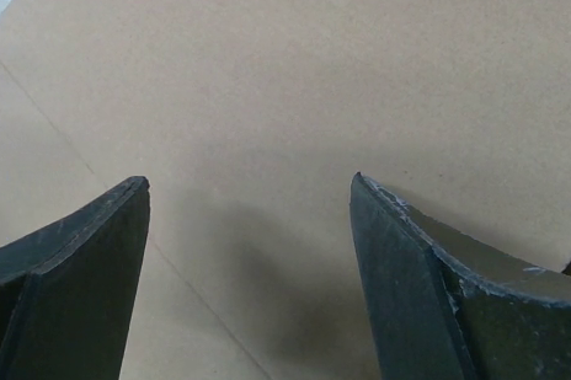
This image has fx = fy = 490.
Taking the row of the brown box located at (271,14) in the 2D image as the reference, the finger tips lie below it.
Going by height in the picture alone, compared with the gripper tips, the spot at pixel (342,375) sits lower.
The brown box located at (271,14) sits 0.08 m from the gripper's fingertips.
